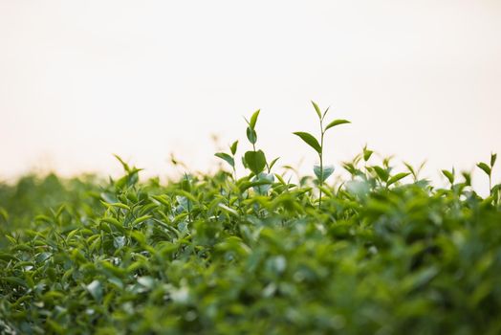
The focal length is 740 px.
The tall sprout at (320, 146) appears at a camera distance of 107.2 cm.
The point at (405, 226) appears at a camera distance of 86.3 cm.
The distance from the camera to the point at (321, 252) comes out to 84.6 cm.
The scene depth at the green leaf at (310, 141) is 107.3 cm.
The range from the camera to the stem at (321, 164) is 108.4 cm.
